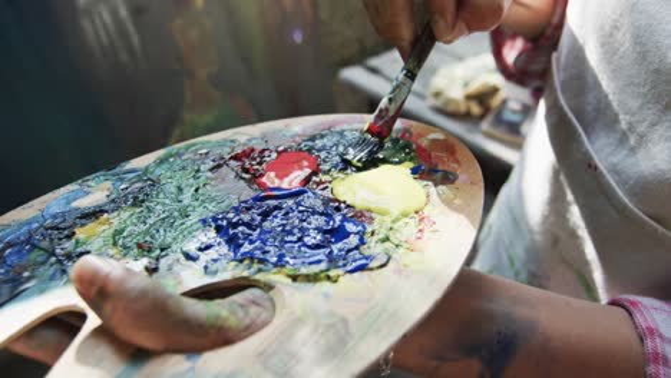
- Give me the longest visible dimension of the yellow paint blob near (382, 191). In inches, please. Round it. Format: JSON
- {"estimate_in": 2}
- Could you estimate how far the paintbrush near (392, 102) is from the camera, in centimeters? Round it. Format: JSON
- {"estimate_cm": 41}
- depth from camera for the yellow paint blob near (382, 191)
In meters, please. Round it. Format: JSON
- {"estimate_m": 0.37}
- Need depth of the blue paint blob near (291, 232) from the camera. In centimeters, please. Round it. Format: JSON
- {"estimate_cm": 35}
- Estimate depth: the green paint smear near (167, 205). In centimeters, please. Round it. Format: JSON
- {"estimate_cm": 37}
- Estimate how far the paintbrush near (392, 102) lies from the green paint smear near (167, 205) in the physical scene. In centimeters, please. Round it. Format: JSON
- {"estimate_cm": 14}
